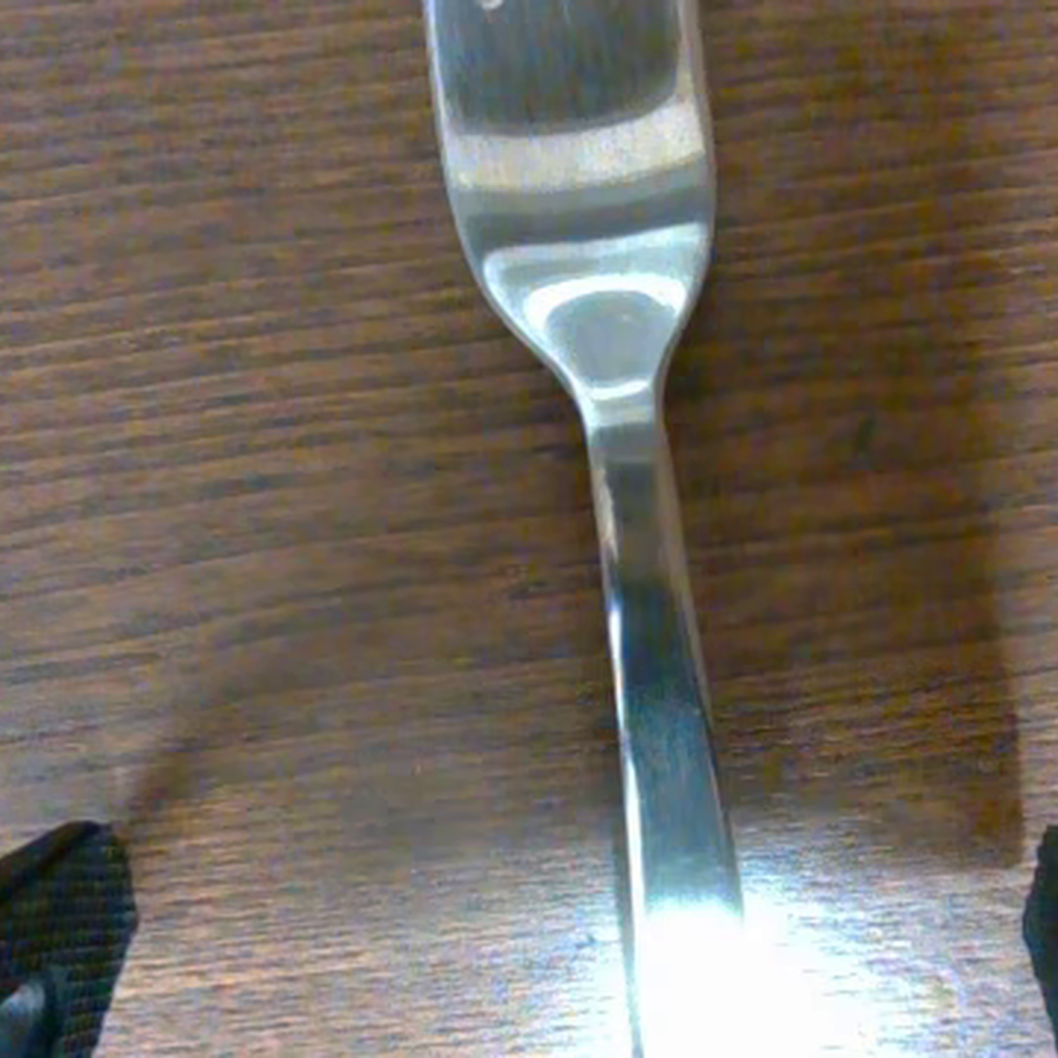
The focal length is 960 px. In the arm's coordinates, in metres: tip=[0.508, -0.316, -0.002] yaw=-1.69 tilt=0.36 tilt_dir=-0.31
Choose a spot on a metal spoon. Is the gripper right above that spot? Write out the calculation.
Metal spoon: at (621, 589)
Where the gripper would land: (561, 849)
Gap right in the picture ~ 0.005 m
Gap up in the picture ~ 0.029 m
Picture right, in the arm's axes = (cos(yaw), sin(yaw)) = (cos(-1.69), sin(-1.69)) = (-0.119, -0.993)
Picture up, in the arm's axes = (-sin(yaw), cos(yaw)) = (0.993, -0.119)
Move = gap right * picture right + gap up * picture up = 0.005 * (-0.119, -0.993) + 0.029 * (0.993, -0.119) = (0.028, -0.008) m
New position = tip + move = (0.508, -0.316) + (0.028, -0.008) = (0.536, -0.324) m
Distance to move = sqrt(0.028**2 + (-0.008)**2) = 0.029 m
Lined up (within 0.02 m)? 0.029 >= 0.02, so no
